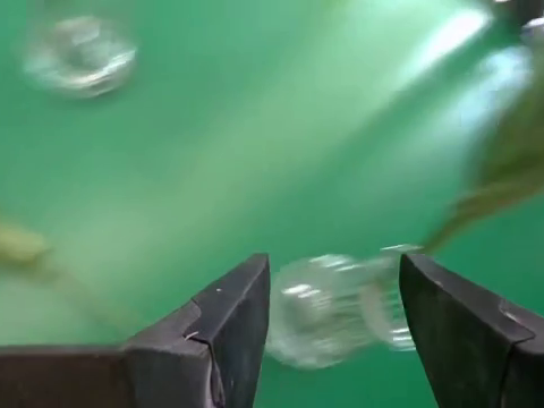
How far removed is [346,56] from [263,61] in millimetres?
112

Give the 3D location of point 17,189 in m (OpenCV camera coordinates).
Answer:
(-0.163, -0.009, 0.247)

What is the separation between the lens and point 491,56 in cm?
56.5

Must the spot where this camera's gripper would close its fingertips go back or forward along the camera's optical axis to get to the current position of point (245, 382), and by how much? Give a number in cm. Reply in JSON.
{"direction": "back", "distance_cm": 2.9}

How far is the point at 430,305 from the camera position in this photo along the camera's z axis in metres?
0.083

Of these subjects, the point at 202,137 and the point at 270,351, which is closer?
the point at 270,351

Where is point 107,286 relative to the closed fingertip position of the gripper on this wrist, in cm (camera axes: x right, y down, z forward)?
(-12.7, 3.4, 14.2)

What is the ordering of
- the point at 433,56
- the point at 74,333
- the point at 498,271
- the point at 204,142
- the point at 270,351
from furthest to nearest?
1. the point at 433,56
2. the point at 498,271
3. the point at 204,142
4. the point at 270,351
5. the point at 74,333

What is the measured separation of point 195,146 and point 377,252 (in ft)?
0.639

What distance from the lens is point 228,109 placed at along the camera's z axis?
0.332 metres

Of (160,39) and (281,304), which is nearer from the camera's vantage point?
(281,304)

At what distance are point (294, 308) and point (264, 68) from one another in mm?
230

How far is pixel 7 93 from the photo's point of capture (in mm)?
263

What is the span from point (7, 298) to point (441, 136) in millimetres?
453

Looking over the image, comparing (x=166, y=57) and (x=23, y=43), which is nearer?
(x=23, y=43)

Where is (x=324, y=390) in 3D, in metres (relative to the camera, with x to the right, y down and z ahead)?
(0.042, 0.148, 0.285)

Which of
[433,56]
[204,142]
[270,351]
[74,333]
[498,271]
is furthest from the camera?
[433,56]

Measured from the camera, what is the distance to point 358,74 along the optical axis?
1.375ft

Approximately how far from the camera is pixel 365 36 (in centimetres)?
44.5

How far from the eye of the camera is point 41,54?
0.281 m

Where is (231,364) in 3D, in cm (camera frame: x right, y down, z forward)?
(-0.7, 3.0, 7.0)

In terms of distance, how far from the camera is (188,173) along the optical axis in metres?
0.298

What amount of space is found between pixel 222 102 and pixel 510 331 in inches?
12.07

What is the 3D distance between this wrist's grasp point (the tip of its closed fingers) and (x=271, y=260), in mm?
197

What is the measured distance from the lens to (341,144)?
0.374 metres

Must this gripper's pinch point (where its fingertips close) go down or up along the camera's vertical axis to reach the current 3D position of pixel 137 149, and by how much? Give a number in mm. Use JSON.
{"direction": "up", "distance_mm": 62}

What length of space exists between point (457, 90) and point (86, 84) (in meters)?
0.453
